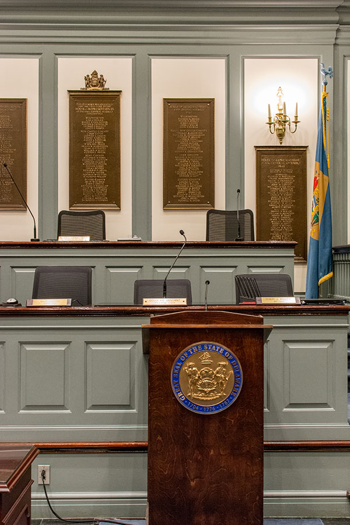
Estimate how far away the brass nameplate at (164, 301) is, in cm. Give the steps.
Edge pixels: (142, 301), (186, 301)
Real size ~ 23.6 cm
Size in pixels = 186 - 142 = 44 px
Focal length ~ 460 px
Depth = focal length * real size / size in pixels = 460 * 23.6 / 44 = 246.7 cm
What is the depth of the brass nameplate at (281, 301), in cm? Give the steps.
Edge pixels: (256, 301), (300, 300)
Real size ~ 24.0 cm
Size in pixels = sqrt((300 - 256)**2 + (301 - 300)**2) = 44 px
Depth = focal length * real size / size in pixels = 460 * 24.0 / 44 = 250.9 cm
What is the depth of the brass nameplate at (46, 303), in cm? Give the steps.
Edge pixels: (26, 302), (71, 302)
Real size ~ 23.6 cm
Size in pixels = 71 - 26 = 45 px
Depth = focal length * real size / size in pixels = 460 * 23.6 / 45 = 241.2 cm
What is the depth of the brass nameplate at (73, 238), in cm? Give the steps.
Edge pixels: (57, 238), (90, 238)
Real size ~ 29.2 cm
Size in pixels = 90 - 57 = 33 px
Depth = focal length * real size / size in pixels = 460 * 29.2 / 33 = 407.0 cm
